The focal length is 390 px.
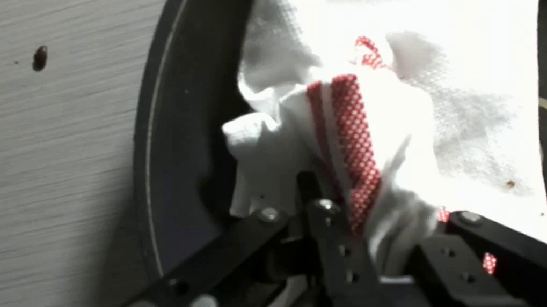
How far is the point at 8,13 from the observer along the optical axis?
7.81 inches

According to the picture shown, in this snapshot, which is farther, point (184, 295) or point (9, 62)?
point (9, 62)

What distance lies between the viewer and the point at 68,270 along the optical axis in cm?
22.6

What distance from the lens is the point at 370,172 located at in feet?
0.399

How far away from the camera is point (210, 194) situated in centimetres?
18.5

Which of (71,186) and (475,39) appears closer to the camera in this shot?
(475,39)

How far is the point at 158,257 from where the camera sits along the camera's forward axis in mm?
157

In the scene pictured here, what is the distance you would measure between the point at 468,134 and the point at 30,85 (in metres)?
0.212

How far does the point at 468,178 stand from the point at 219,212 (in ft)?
0.360

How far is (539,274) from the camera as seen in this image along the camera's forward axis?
0.105 m

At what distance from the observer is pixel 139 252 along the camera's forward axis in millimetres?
220

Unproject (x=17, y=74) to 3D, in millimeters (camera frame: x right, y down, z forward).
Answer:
(-135, -42, 204)

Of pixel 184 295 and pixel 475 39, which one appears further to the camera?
pixel 475 39

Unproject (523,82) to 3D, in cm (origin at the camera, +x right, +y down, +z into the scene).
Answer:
(9.1, -2.6, 14.5)

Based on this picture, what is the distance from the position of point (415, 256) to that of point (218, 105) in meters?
0.108

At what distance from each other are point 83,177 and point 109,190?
0.016 metres

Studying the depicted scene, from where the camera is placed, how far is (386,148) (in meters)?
0.123

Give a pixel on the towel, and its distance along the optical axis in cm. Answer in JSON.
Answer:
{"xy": [486, 111], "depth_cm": 14.7}
